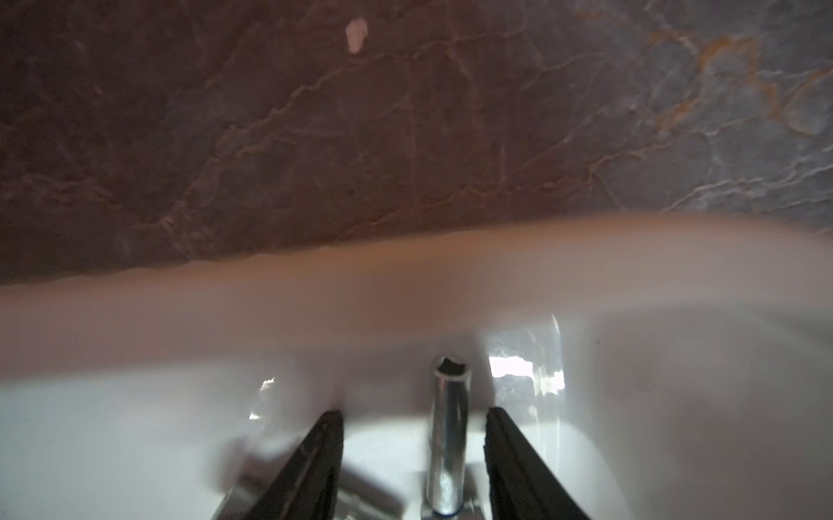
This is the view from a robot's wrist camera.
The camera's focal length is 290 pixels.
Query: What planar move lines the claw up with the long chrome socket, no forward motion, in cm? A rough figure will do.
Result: Shift 1cm right and 0cm down.
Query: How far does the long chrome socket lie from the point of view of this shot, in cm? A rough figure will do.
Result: Roughly 9cm.
